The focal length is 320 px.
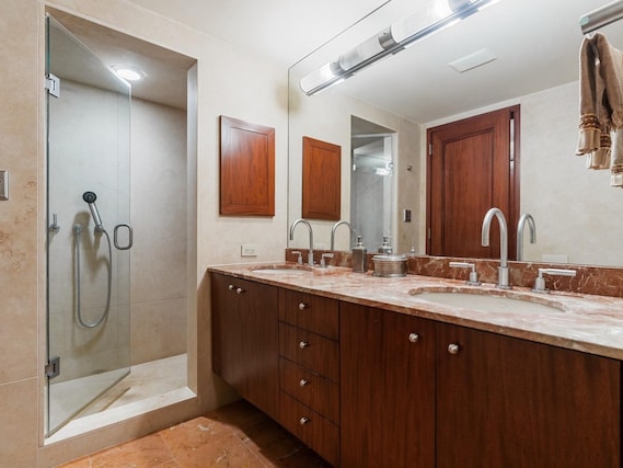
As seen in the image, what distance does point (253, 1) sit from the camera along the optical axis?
161 centimetres

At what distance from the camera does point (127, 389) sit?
6.76 ft

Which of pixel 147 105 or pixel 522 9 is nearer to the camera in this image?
pixel 522 9

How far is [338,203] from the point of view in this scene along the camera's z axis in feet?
7.01

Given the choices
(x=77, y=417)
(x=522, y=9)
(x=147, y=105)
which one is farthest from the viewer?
(x=147, y=105)

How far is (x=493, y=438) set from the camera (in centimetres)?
76

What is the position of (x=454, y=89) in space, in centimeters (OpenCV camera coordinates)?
(67, -68, 154)

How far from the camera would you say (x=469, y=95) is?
1486mm

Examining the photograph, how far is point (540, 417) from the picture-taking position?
700 millimetres

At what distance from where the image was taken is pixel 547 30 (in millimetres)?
1283

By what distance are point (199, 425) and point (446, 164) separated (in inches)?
73.6

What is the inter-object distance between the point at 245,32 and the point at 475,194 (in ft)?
5.07

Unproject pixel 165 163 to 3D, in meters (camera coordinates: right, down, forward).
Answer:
(-1.21, -0.58, 2.64)

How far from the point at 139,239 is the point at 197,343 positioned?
1.13 metres

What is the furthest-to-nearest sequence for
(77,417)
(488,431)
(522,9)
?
(77,417) → (522,9) → (488,431)

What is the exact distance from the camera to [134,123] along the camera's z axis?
97.8 inches

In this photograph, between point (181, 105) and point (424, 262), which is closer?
point (424, 262)

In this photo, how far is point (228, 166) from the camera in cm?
196

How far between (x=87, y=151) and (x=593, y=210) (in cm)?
249

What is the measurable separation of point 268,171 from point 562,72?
61.0 inches

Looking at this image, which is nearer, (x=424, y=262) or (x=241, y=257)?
(x=424, y=262)

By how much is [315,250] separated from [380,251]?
0.50 meters

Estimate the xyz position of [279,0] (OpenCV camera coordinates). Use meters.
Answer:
(-0.16, -1.16, 1.60)
